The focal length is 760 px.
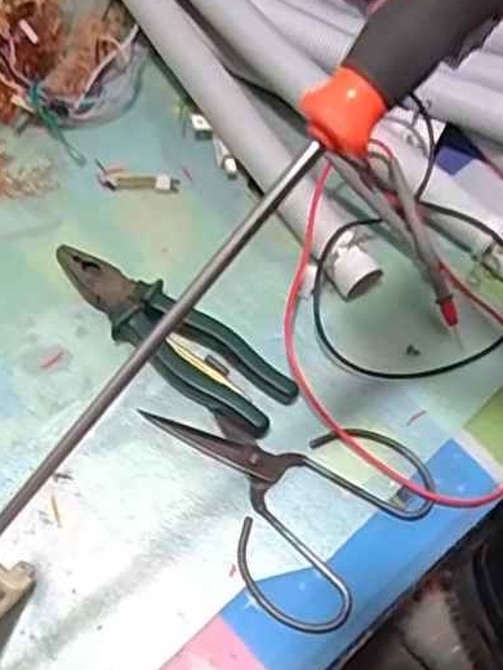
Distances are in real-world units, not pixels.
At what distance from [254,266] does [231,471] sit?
6.47 inches

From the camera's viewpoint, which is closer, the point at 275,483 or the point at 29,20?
the point at 275,483

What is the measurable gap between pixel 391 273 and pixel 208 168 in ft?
0.545

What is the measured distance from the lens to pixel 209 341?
1.786 feet

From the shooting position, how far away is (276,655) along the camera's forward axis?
45.2 cm

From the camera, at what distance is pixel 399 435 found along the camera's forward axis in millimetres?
530

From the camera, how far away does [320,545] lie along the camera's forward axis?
485 millimetres

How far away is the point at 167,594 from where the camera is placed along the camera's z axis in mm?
463

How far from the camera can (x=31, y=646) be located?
0.442m

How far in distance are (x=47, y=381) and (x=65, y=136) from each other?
21.0 centimetres

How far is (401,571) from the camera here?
19.19 inches

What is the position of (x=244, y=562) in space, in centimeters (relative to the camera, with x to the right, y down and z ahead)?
(-0.4, 14.7, 47.5)

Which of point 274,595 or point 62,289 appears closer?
point 274,595

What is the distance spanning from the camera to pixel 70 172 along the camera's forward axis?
2.003 ft

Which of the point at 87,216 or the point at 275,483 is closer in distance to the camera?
the point at 275,483

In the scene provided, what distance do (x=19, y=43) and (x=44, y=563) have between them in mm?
397

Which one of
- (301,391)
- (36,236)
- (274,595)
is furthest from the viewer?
(36,236)

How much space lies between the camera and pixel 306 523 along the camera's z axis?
491 millimetres

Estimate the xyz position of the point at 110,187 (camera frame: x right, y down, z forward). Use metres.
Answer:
(-0.111, -0.112, 0.609)

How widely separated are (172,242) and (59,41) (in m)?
0.193

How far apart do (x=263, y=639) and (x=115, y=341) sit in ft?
0.758

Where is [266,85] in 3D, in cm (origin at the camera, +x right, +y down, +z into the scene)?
(1.0, -19.3, 64.4)

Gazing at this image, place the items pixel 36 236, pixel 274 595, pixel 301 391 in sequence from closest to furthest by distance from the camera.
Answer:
pixel 274 595
pixel 301 391
pixel 36 236
